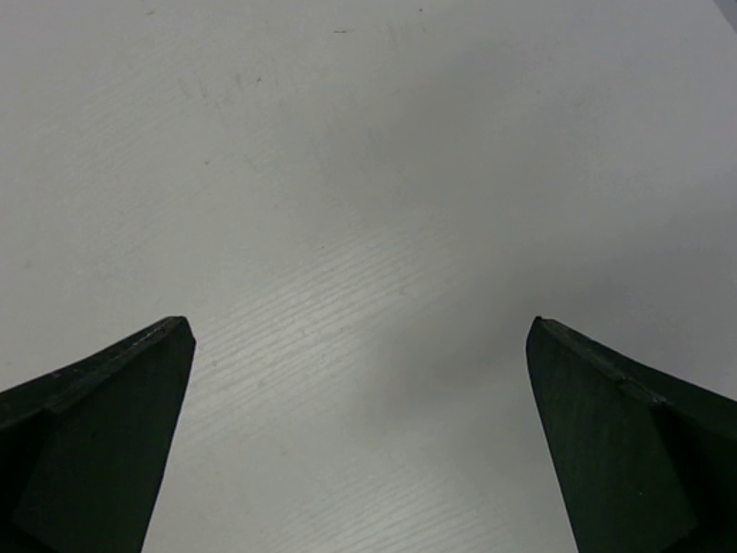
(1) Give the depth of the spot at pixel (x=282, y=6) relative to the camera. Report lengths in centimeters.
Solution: Somewhere near 32.2 cm.
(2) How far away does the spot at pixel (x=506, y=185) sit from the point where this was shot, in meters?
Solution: Its depth is about 0.301 m.
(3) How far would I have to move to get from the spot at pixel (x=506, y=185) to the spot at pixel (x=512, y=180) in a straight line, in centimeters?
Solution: Approximately 0.4 cm.
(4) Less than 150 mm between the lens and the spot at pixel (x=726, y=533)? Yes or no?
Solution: Yes
